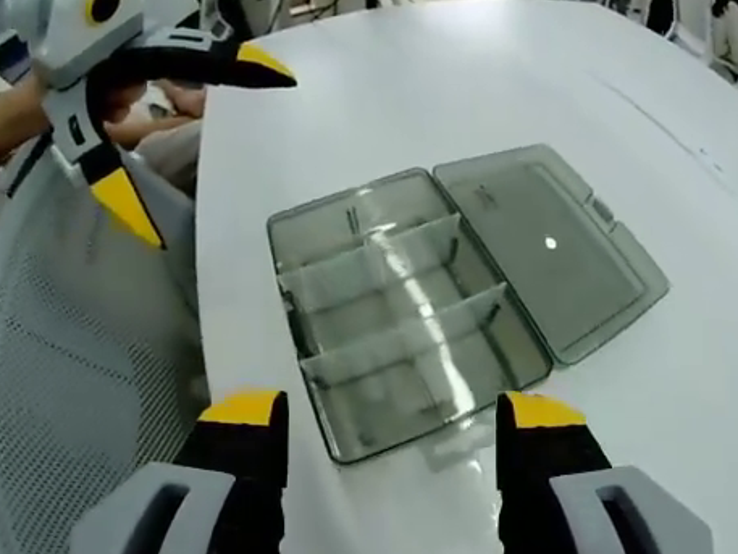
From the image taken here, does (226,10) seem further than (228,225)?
Yes

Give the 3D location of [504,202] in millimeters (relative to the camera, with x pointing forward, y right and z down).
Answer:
(224, 96, -52)

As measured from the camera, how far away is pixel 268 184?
307 millimetres

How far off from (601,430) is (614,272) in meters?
0.104

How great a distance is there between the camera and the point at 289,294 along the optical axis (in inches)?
7.26

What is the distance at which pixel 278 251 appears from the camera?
214 mm

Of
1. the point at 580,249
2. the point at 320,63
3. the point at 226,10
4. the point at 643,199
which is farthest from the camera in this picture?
the point at 226,10

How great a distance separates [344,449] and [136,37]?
0.292 m

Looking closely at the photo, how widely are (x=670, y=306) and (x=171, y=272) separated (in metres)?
0.414

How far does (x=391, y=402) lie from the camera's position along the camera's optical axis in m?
0.192

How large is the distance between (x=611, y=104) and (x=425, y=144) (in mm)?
285

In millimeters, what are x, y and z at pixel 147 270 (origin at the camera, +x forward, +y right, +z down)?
(241, -184, -1)

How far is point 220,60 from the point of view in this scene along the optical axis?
17.5 cm

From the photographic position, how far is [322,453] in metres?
0.182

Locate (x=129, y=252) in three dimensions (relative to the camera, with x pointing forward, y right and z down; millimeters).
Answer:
(230, -196, -14)

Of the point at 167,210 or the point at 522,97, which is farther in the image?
the point at 522,97

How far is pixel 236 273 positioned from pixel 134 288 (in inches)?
3.43

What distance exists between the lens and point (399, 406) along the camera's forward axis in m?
0.190

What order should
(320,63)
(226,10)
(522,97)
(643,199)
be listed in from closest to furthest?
(643,199) < (522,97) < (320,63) < (226,10)

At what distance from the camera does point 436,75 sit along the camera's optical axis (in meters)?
0.386

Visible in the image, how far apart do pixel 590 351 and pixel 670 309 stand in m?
0.119

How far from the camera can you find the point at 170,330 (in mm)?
235

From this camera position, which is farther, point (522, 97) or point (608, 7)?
point (608, 7)
